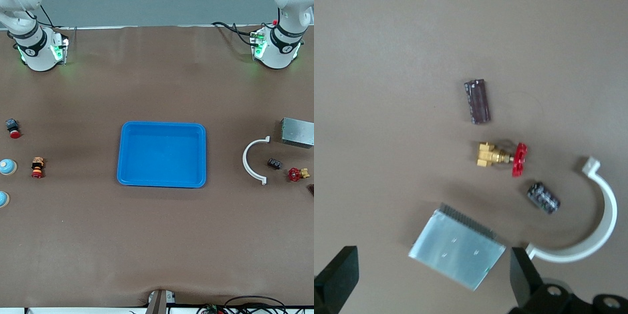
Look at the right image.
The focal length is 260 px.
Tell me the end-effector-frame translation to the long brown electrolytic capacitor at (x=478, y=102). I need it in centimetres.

right: 5.0 centimetres, up: 13.2 centimetres, forward: 22.5 centimetres

